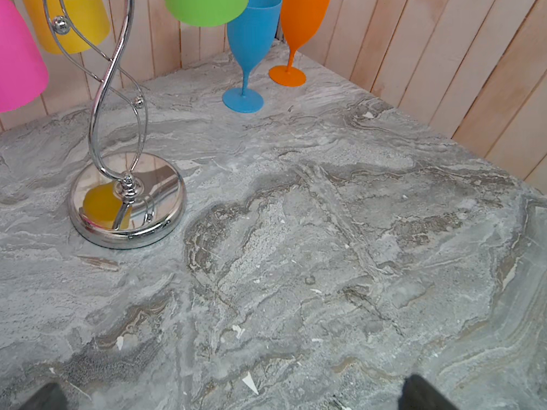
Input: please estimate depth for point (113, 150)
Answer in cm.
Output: Close to 51.6 centimeters.
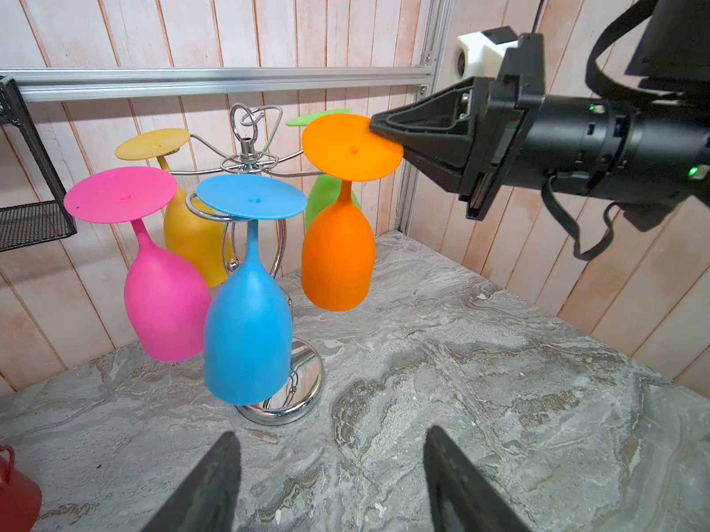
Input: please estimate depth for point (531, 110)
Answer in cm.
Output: Close to 17.5 centimeters.
